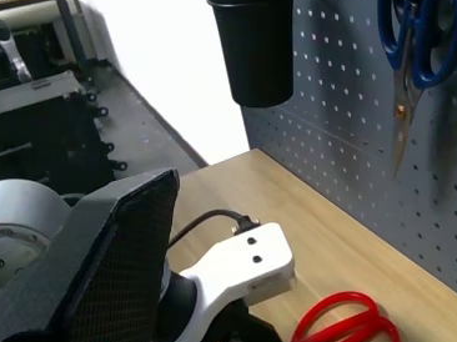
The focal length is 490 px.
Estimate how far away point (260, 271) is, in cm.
35.2
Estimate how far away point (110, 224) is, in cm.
7.3
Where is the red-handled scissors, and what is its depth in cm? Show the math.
Location: (351, 332)
Edges: (292, 337), (400, 337)
Apparent size = 400 - 292 = 108 px
Physical size ~ 9.3 cm
Distance from the camera = focal length * physical size / apparent size = 490 * 9.3 / 108 = 42.2 cm
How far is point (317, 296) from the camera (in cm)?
47.7
